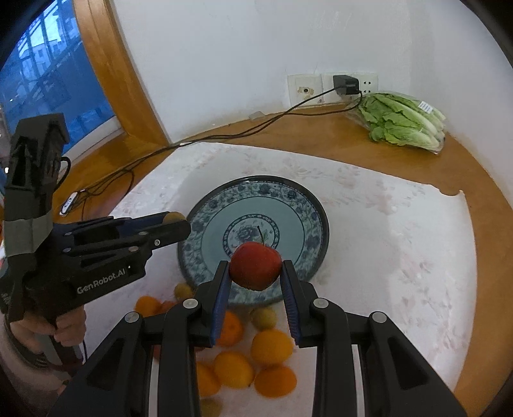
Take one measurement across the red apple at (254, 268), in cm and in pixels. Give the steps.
True size: about 2.8 cm
Endpoints: (247, 289), (263, 243)
Size in pixels = sqrt((263 - 247)^2 + (289 - 243)^2) = 49 px
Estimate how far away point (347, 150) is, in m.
0.312
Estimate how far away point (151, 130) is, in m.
0.417
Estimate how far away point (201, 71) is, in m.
0.346
